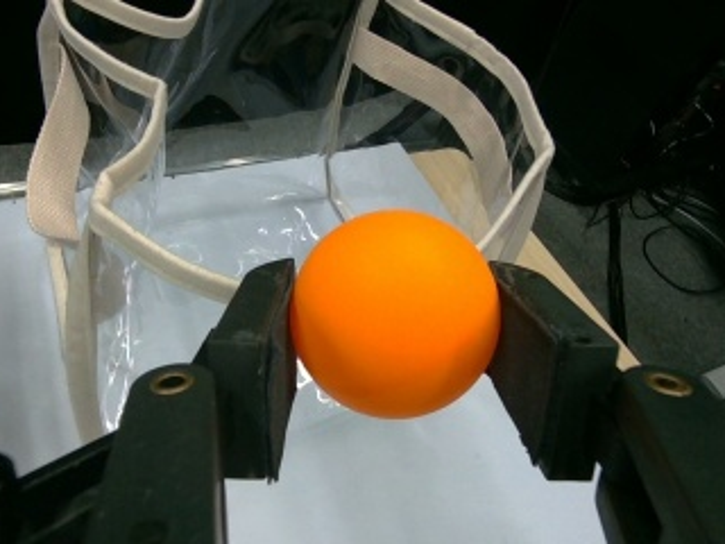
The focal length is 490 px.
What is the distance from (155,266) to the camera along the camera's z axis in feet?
0.470

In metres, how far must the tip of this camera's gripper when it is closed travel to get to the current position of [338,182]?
0.389

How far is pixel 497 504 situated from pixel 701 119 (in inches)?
68.74

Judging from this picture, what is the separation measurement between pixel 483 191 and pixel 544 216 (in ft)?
4.440

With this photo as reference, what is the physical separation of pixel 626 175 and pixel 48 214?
5.549 feet

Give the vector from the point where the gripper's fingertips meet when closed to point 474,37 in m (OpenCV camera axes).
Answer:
(0.059, -0.143, 0.174)

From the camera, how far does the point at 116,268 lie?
18.3 cm

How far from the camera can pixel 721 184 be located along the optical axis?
1635mm

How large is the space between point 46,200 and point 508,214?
210 mm

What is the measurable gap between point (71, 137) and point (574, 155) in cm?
159.2

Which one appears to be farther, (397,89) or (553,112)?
(553,112)

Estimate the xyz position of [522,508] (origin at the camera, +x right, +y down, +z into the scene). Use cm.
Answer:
(10.8, 16.0, 33.4)

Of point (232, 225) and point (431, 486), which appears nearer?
point (431, 486)

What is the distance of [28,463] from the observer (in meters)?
0.287

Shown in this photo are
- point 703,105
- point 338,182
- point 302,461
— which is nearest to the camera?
point 302,461

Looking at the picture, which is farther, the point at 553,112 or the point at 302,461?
the point at 553,112

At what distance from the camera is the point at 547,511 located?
13.23 inches

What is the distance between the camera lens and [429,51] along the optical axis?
31.4 centimetres

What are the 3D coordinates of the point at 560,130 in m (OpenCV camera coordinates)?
(0.629, -0.450, 1.575)

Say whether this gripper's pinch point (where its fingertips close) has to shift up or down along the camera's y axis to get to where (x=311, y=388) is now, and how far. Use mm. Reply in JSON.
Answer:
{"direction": "down", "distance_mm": 78}

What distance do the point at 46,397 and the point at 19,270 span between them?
0.357 feet

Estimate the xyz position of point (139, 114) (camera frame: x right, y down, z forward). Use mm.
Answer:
(-110, -78, 239)

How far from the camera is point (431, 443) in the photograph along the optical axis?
0.348m

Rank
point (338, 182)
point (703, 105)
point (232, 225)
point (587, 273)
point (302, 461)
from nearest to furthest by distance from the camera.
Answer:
point (302, 461)
point (232, 225)
point (338, 182)
point (587, 273)
point (703, 105)

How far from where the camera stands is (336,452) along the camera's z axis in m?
0.330

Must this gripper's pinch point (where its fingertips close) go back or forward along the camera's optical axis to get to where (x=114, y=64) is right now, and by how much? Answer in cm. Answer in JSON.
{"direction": "forward", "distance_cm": 9.9}

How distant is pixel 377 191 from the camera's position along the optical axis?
0.495 m
